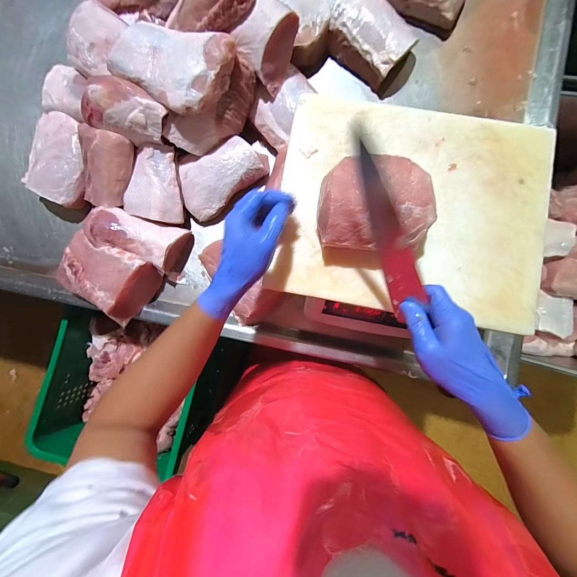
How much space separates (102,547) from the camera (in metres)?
0.177

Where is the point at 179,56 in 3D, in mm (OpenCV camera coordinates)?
(-174, -371, 448)

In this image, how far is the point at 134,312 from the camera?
0.546 metres

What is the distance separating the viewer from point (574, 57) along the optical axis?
78.8cm

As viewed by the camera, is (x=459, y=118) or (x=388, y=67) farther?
(x=388, y=67)

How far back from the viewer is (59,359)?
2.168 ft

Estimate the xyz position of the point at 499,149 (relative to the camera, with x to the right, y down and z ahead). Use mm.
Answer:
(300, -198, 399)

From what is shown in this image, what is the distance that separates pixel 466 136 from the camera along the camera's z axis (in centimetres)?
40.2

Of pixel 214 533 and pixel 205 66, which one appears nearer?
pixel 214 533

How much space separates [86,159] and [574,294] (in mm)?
1237

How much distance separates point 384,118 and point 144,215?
44.0cm

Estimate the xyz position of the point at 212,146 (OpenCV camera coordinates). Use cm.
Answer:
(-14.4, -26.9, 53.0)

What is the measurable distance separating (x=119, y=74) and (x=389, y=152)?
17.90 inches

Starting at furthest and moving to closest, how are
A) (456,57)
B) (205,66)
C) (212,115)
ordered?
(456,57)
(212,115)
(205,66)

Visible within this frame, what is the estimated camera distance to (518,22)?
570 mm

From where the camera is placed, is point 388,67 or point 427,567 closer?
point 427,567

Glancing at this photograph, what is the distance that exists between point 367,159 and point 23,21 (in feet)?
2.809

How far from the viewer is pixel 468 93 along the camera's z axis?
0.572m

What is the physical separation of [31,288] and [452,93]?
3.102 feet

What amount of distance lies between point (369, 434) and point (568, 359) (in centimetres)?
99.8

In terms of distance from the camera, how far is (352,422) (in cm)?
28.6

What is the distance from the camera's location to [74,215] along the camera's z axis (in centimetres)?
60.4

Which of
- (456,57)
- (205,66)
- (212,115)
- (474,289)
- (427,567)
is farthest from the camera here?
(456,57)
